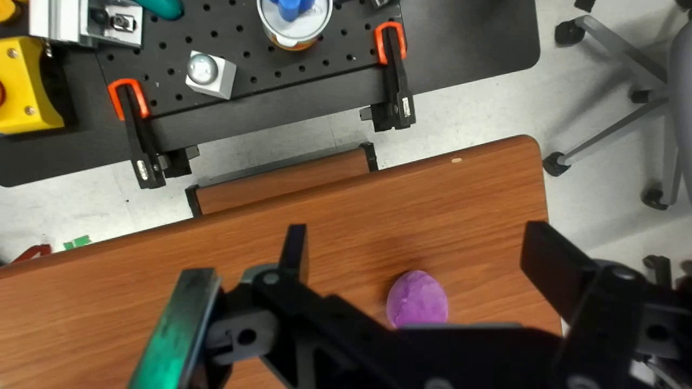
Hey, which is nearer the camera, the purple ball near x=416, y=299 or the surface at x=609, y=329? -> Looks like the surface at x=609, y=329.
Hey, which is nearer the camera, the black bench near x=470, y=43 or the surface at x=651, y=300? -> Looks like the surface at x=651, y=300.
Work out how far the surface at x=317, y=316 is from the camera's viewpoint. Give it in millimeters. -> About 90 millimeters from the camera.
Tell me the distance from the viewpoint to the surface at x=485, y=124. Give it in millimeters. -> 1207 millimeters from the camera.
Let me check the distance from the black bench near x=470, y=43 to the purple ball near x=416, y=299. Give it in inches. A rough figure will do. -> It comes to 11 inches.
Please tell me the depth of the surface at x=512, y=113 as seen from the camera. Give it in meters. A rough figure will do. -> Maybe 1.21 meters.
